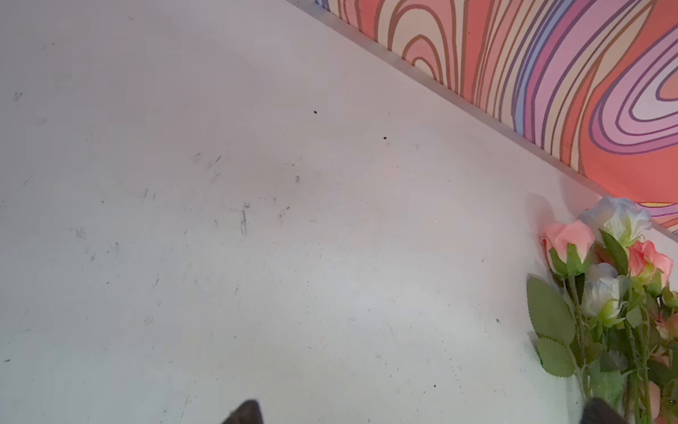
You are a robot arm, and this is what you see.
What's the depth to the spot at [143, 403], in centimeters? 24
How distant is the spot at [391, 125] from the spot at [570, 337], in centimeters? 27
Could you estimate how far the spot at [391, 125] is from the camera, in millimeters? 378
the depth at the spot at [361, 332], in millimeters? 295
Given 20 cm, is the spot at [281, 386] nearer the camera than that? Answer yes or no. No.
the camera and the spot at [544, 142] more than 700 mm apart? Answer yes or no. No.
